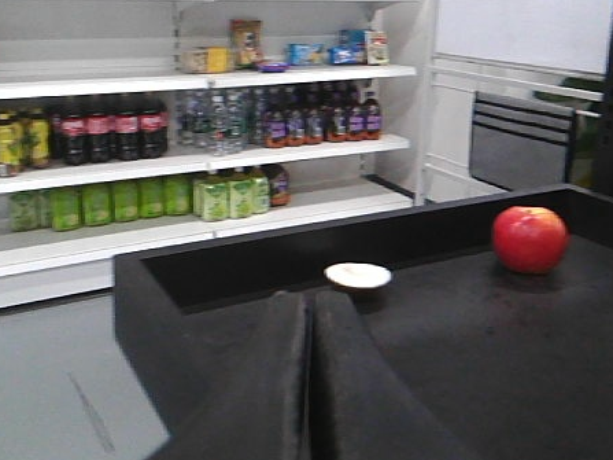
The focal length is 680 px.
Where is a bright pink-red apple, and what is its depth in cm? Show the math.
Position in the image: (530, 236)
Endpoints: (493, 240), (568, 240)
Size in the image = 568 - 493 = 75 px
Real size ≈ 9.4 cm
Depth = focal length · real size / size in the image = 680 · 9.4 / 75 = 85.2 cm
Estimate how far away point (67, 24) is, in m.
2.415
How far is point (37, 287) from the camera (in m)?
2.218
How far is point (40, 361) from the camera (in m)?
1.919
